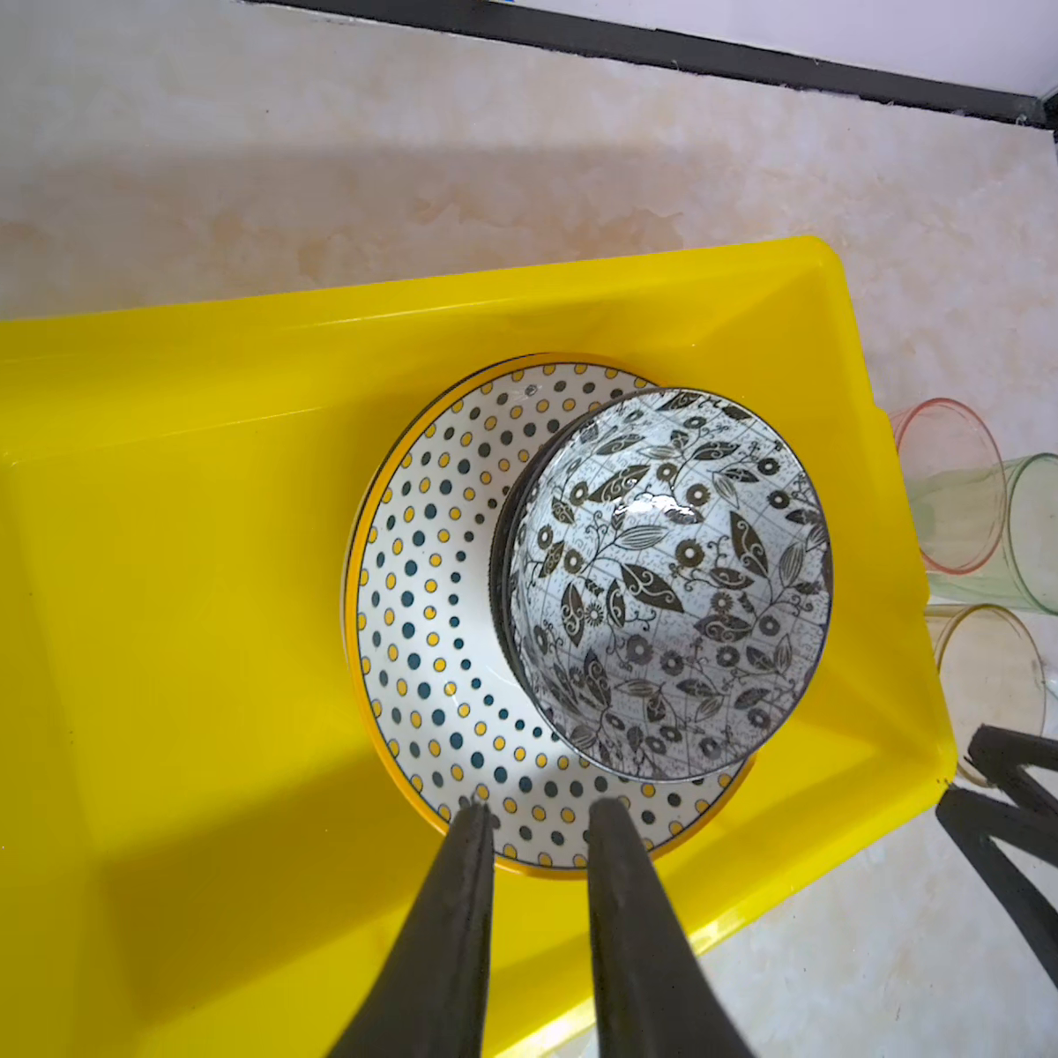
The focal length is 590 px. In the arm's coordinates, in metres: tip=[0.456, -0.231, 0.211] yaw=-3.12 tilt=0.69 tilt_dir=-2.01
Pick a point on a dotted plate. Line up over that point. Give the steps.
Dotted plate: pixel (441, 642)
Going straight down, the gripper lands at: (397, 700)
Offset right in the picture ~ 0.020 m
Offset up in the picture ~ 0.020 m
Picture right, in the arm's axes = (cos(yaw), sin(yaw)) = (cos(-3.12), sin(-3.12)) = (-1.000, -0.022)
Picture up, in the arm's axes = (-sin(yaw), cos(yaw)) = (0.022, -1.000)
Move = offset right * picture right + offset up * picture up = 0.020 * (-1.000, -0.022) + 0.020 * (0.022, -1.000) = (-0.020, -0.020) m
Target = tip + move = (0.456, -0.231) + (-0.020, -0.020) = (0.436, -0.251) m
Length of the move = sqrt((-0.020)**2 + (-0.020)**2) = 0.028 m
Lined up to begin with (within 0.02 m)? 0.028 >= 0.02, so no
